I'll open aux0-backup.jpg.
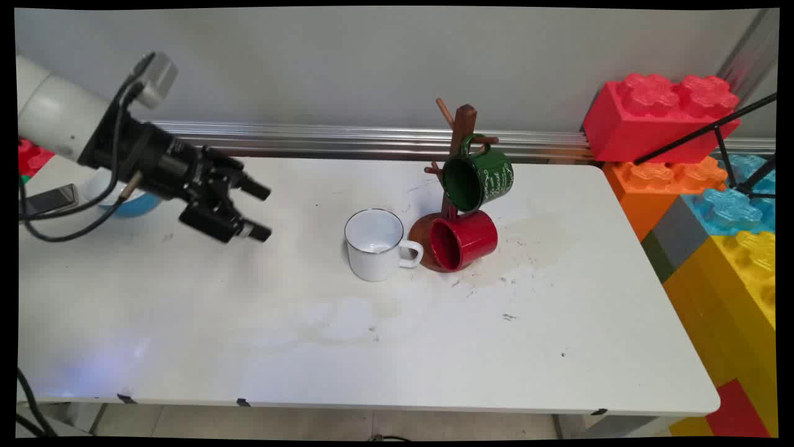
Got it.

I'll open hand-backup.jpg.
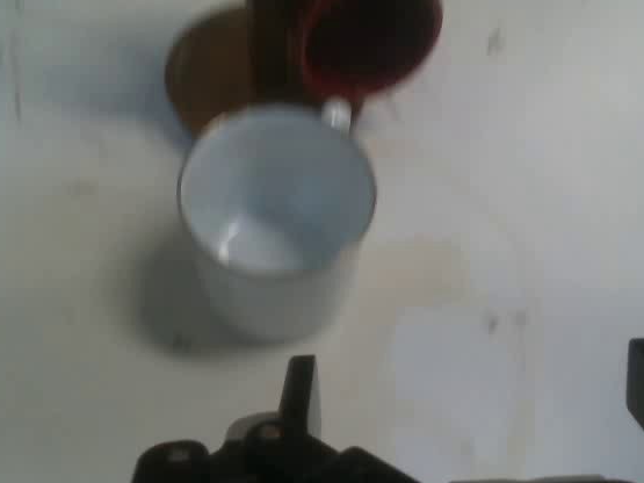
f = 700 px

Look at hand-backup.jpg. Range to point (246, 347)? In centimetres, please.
43.8
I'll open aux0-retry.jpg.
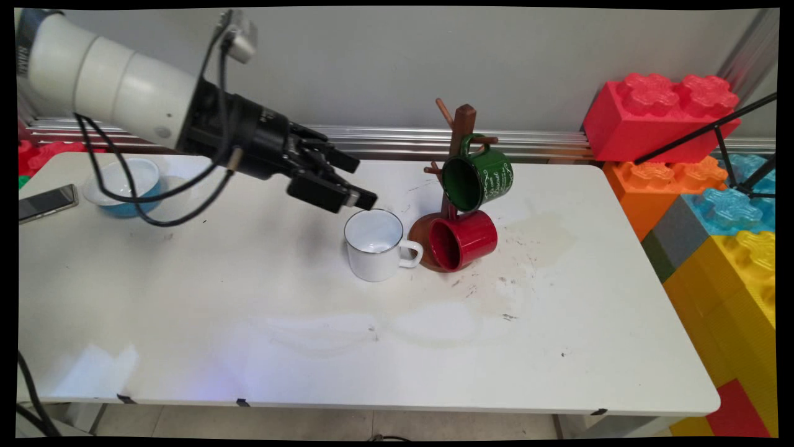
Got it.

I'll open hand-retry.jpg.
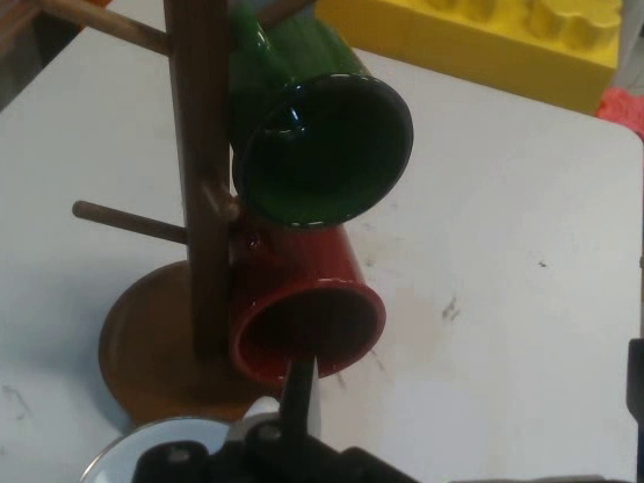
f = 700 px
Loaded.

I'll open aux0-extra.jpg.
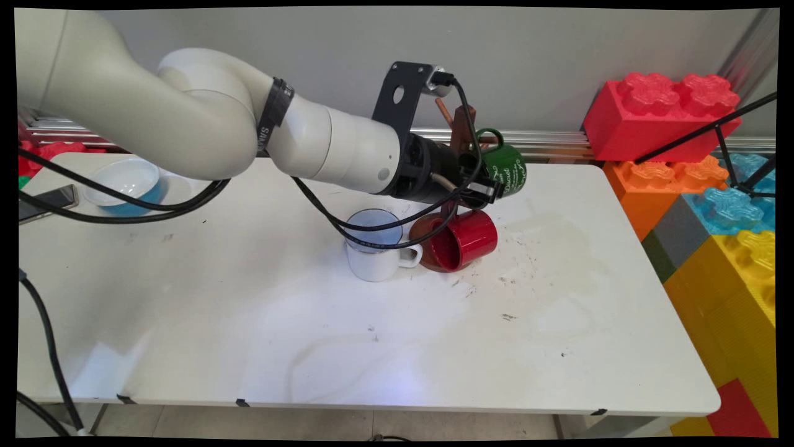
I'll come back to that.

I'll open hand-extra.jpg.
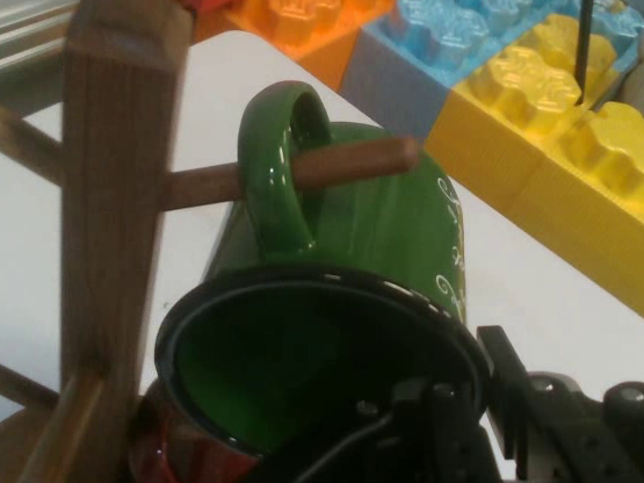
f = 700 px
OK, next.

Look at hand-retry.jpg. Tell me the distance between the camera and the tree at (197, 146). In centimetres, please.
34.0
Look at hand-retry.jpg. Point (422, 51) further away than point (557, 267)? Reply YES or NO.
YES
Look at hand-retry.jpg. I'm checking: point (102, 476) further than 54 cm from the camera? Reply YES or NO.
NO
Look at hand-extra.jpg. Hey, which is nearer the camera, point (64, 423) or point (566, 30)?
point (64, 423)
